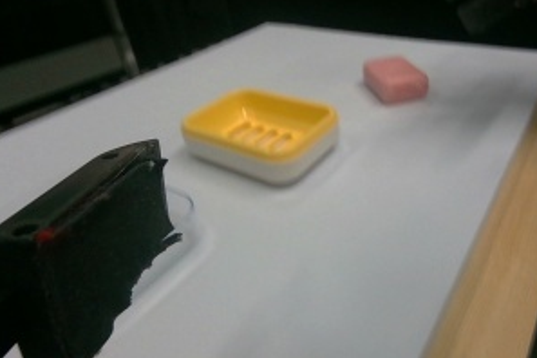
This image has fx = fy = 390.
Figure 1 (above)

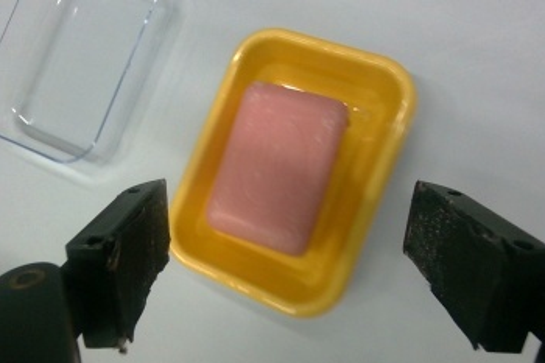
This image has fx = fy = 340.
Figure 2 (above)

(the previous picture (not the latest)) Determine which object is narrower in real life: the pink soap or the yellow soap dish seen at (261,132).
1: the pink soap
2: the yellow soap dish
1
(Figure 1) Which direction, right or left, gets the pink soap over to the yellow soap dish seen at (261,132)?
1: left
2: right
1
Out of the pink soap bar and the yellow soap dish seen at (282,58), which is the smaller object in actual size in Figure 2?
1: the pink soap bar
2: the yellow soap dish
1
